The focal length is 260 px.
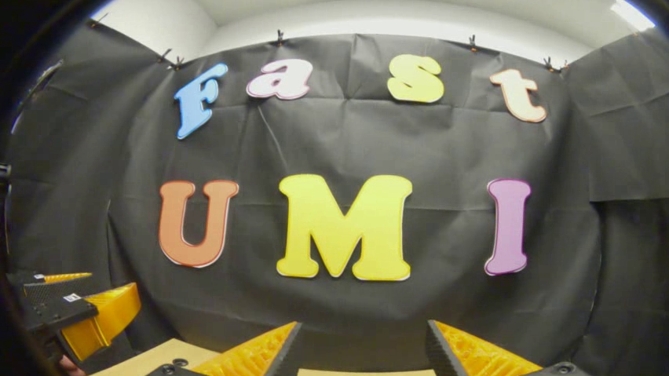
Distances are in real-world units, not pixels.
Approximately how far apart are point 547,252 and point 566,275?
13.7 centimetres

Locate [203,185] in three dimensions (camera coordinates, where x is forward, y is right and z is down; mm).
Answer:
(719, -412, -22)

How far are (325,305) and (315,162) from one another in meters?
0.438

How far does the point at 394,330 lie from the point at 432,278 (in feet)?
0.609

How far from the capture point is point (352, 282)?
1.928 ft

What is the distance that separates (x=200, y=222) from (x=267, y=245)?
0.782ft

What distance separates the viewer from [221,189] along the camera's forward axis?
2.339ft

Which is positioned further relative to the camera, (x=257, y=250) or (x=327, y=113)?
(x=327, y=113)

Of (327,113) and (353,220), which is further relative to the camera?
(327,113)

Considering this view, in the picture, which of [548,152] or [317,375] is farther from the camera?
[548,152]

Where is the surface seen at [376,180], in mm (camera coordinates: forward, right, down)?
(665, 111, -25)

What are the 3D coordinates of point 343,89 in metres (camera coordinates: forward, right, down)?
(0.800, 0.021, -0.385)

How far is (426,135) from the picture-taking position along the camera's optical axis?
2.289ft

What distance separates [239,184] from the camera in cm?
72.0

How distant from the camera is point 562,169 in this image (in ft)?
1.996

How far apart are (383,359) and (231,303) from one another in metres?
0.474

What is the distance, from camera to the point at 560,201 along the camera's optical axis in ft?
1.907

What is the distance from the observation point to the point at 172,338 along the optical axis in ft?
1.956

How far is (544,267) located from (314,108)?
3.018 feet

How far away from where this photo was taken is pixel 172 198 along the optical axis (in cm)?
70.1

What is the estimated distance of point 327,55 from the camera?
34.28 inches
